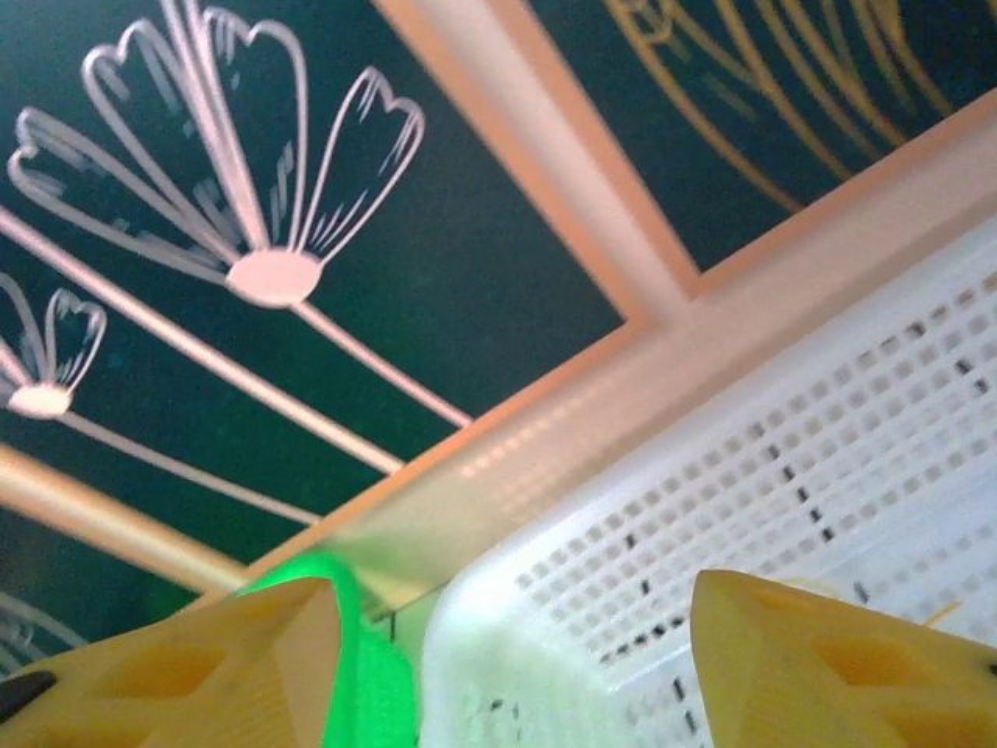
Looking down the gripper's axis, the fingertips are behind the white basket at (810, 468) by 0.160 m.
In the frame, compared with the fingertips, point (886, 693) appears lower.
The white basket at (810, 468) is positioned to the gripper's right.
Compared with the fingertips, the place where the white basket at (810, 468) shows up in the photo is higher.
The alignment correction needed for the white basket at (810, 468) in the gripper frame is 0.137 m right and 0.085 m down.
